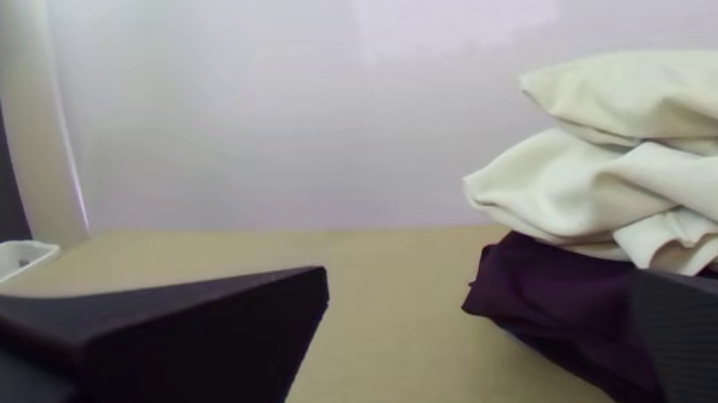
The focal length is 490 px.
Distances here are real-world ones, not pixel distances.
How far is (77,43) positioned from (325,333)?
3.508ft

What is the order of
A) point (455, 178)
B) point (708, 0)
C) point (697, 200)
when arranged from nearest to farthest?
point (697, 200) < point (708, 0) < point (455, 178)

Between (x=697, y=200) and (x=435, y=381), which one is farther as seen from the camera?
(x=435, y=381)

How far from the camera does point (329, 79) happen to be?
742mm

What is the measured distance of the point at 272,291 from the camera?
0.091 meters

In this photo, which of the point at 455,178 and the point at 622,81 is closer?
the point at 622,81

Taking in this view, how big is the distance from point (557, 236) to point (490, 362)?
4.42 inches

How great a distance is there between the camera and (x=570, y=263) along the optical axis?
0.239 m

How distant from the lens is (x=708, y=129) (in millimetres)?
186

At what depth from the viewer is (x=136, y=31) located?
91.9 centimetres

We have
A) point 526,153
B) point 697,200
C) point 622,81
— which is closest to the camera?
point 697,200

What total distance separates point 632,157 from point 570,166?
58 mm

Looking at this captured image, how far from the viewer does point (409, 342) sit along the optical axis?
1.185 feet

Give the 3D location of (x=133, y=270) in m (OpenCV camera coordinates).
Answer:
(-0.340, 0.106, 0.665)

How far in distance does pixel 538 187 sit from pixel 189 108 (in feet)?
2.559

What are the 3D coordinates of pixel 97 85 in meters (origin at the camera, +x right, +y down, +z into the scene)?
(-0.652, -0.253, 1.035)

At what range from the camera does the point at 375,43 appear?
2.258ft

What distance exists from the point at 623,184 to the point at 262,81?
68.6cm

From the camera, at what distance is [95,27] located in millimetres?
990

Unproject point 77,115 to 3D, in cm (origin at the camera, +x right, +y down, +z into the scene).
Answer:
(-75.9, -19.8, 111.4)

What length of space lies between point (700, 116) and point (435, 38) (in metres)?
0.500

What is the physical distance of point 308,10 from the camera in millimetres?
722

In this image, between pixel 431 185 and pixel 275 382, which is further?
pixel 431 185
